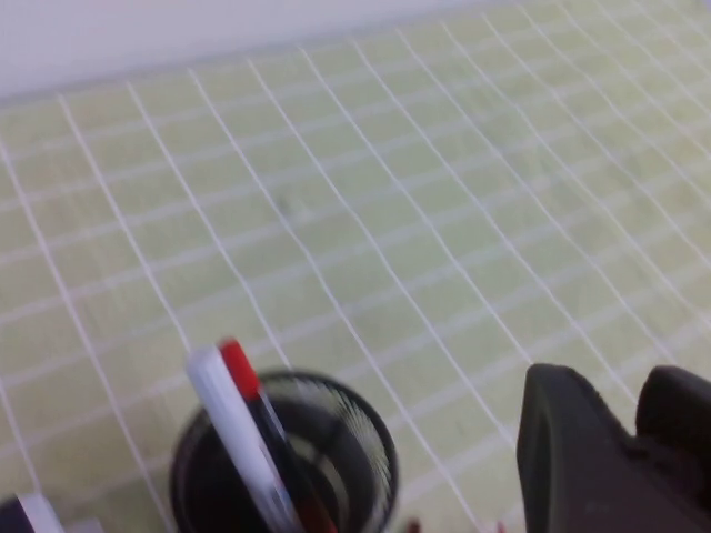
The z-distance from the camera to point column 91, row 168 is 0.453m.
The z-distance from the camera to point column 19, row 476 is 0.338m.
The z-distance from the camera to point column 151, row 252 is 0.425m.
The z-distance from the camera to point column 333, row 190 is 0.480m.
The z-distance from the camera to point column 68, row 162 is 0.452m.
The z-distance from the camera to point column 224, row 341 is 0.400m.
